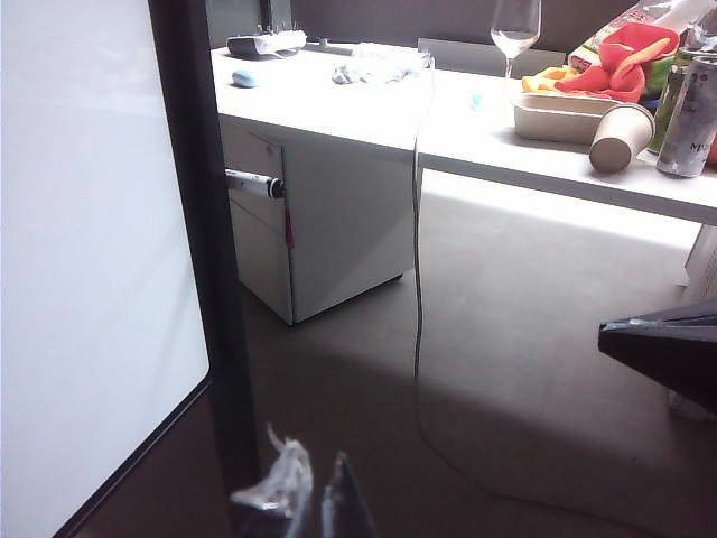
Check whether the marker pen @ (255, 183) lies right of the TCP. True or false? false
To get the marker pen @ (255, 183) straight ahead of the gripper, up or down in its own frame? down
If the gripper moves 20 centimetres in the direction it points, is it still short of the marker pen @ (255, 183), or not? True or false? true
